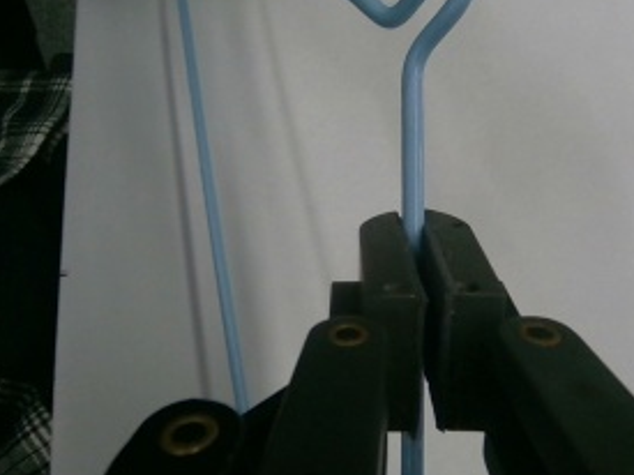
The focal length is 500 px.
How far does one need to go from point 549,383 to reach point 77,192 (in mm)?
249

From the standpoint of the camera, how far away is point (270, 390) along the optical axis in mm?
226

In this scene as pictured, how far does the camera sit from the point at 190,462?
2.14 inches

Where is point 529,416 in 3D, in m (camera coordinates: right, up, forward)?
(0.026, -0.022, 0.060)

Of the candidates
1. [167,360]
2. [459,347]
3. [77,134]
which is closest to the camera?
[459,347]

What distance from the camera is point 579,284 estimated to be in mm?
242

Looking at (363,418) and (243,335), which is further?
(243,335)

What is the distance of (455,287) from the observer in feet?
0.258

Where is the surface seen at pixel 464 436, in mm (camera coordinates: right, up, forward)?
(66, -89, 218)

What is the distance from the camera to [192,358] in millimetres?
231

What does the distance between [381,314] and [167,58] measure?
25.3 centimetres

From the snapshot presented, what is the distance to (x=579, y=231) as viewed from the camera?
0.252 m

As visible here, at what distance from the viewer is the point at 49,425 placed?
274 millimetres

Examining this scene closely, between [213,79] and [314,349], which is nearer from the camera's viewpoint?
[314,349]

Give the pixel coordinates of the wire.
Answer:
(406,130)

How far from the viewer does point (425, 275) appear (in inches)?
3.70

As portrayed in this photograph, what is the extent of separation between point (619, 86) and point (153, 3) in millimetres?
281

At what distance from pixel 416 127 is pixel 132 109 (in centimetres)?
20.9
